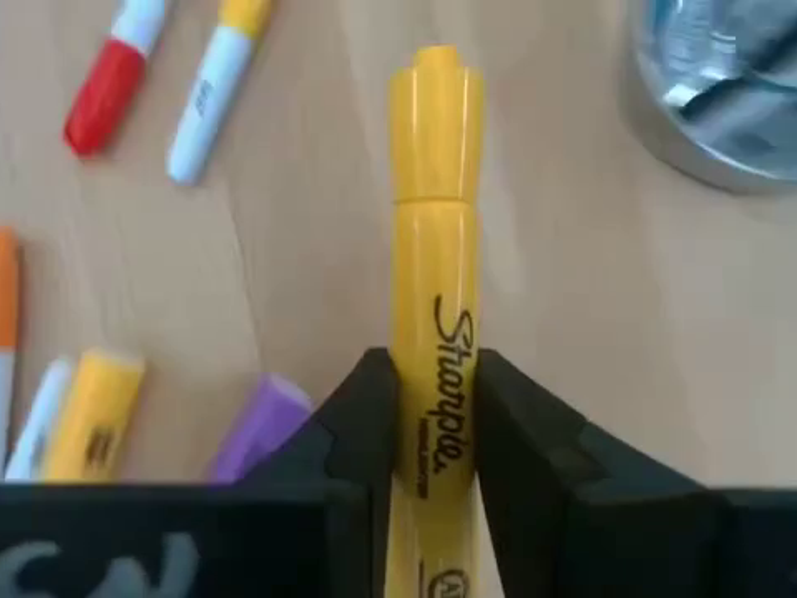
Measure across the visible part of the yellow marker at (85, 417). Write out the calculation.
Physical span ≈ 1.8 cm
Opposite edges: (64, 411), (124, 429)
Apparent span = √((124 - 64)² + (429 - 411)²) = 63 px
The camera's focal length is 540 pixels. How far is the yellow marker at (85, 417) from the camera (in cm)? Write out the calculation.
Depth = focal length · physical span / apparent span = 540 · 1.8 / 63 = 15.4 cm
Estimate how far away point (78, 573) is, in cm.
3.5
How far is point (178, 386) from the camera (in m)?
0.173
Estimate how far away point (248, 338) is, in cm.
17.6
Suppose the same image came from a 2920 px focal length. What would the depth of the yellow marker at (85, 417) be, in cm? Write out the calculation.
Depth = focal length · physical span / apparent span = 2920 · 1.8 / 63 = 83.4 cm
